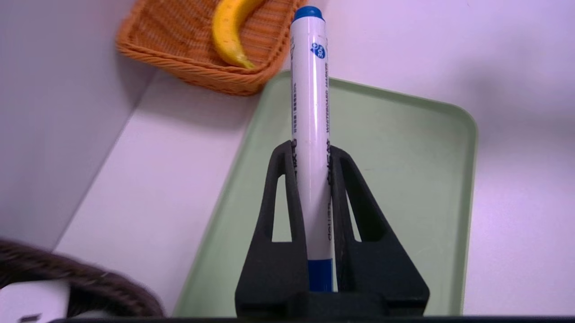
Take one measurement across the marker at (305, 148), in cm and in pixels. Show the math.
True size ≈ 1.4 cm
Edge pixels: (292, 149), (329, 148)
Apparent size = √((329 − 292)² + (149 − 148)²) = 37 px
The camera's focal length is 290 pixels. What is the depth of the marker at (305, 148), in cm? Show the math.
Depth = focal length × true size ÷ apparent size = 290 × 1.4 ÷ 37 = 11.0 cm
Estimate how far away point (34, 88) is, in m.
0.267
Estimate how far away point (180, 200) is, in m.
0.345
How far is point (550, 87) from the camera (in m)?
0.373
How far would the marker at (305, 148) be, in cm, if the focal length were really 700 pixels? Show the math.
Depth = focal length × true size ÷ apparent size = 700 × 1.4 ÷ 37 = 26.5 cm
